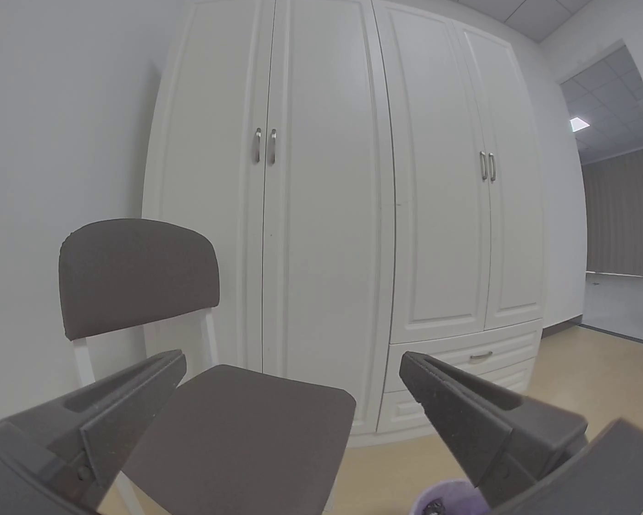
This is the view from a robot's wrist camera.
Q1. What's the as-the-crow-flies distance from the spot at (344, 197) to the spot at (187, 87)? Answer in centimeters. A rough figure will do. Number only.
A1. 64

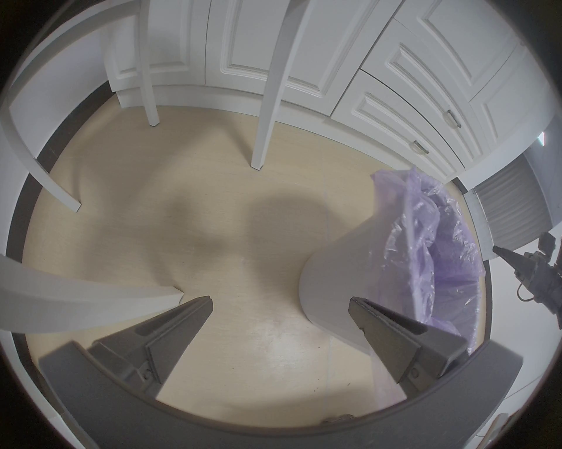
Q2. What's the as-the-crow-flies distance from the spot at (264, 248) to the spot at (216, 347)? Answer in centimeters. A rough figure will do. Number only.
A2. 20

